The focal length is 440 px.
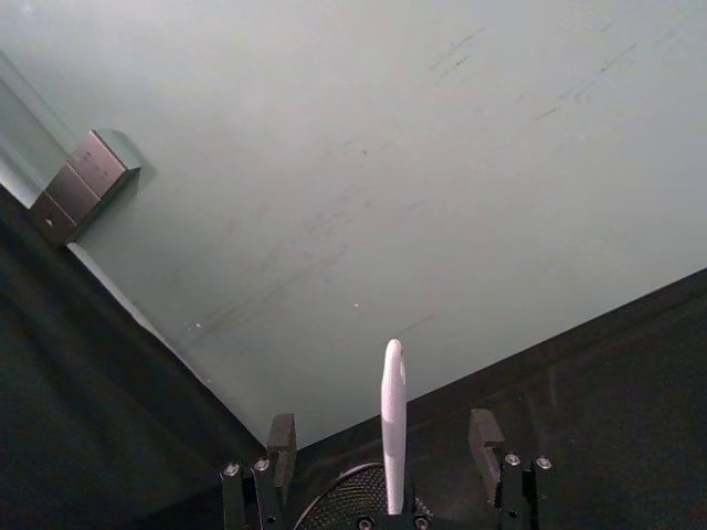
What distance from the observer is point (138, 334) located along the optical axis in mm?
895

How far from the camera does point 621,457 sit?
27.9cm

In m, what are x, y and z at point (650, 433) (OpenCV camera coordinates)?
(0.193, 0.109, 0.279)

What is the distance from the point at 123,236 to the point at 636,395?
0.880 meters

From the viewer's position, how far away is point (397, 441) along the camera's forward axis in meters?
0.199

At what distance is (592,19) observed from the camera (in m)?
0.562

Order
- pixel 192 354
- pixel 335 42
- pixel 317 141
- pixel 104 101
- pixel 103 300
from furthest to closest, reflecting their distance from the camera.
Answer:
pixel 192 354 → pixel 103 300 → pixel 104 101 → pixel 317 141 → pixel 335 42

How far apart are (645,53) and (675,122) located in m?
0.101

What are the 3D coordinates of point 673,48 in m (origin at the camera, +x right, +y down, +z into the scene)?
(0.411, -0.280, 0.555)

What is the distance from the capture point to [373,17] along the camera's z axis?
0.615 m

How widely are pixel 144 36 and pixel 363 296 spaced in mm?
564

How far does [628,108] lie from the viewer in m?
0.590

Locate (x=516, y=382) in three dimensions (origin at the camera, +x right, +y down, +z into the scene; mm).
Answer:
(152, 109, 403)

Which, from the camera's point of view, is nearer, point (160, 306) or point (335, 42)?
point (335, 42)

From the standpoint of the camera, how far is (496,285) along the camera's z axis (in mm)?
731

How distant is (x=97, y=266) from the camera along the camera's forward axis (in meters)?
0.907

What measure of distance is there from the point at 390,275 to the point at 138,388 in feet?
1.867

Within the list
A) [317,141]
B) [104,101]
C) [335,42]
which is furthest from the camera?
[104,101]

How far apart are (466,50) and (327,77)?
206 mm

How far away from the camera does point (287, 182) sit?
743 mm

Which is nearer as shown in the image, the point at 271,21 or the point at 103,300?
the point at 271,21

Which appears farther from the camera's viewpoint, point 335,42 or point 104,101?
point 104,101

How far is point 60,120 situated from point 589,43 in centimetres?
87.8
